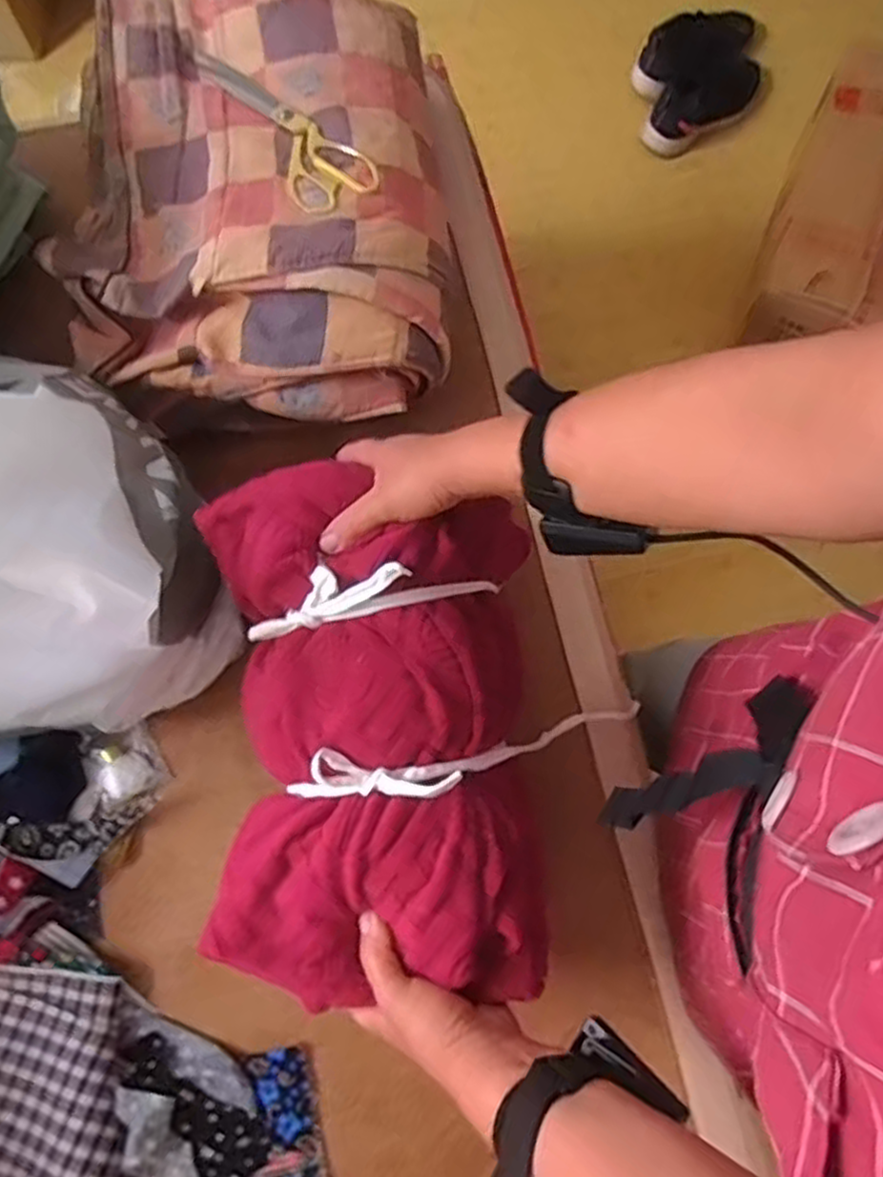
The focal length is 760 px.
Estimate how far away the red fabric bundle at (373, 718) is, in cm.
52.6
